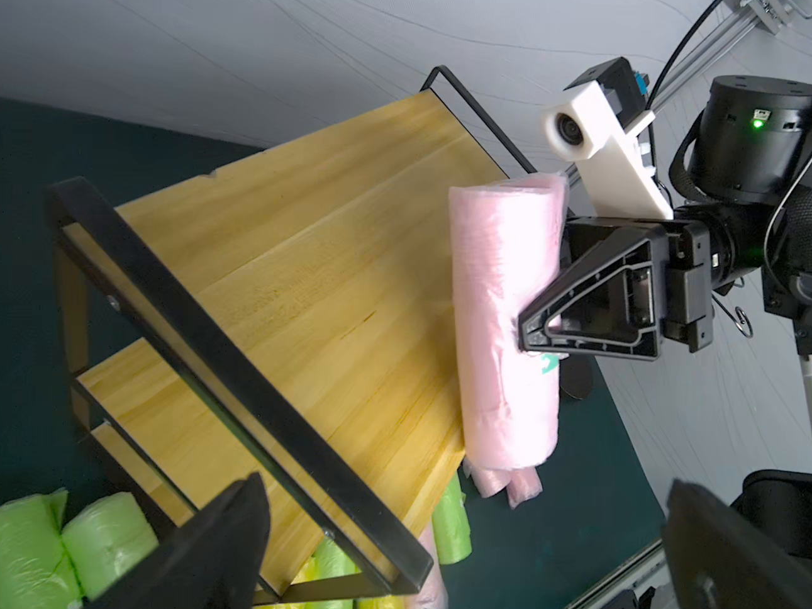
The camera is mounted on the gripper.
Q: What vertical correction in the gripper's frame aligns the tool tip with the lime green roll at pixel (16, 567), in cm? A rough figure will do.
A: down by 24
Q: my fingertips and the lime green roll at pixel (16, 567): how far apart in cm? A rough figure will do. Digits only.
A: 42
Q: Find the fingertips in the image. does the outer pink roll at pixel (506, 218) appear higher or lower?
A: higher
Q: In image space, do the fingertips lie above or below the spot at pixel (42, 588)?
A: above
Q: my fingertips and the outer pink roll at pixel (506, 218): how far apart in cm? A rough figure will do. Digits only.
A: 13
